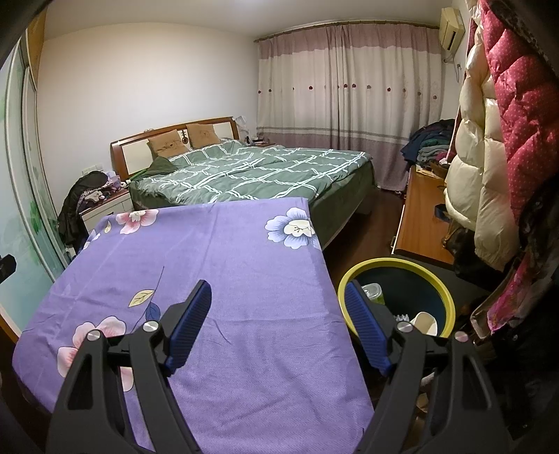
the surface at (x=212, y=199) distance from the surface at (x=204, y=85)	94.9in
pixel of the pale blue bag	not in this picture
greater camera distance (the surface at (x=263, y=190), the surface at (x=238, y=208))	the surface at (x=263, y=190)
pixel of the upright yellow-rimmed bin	(x=433, y=279)
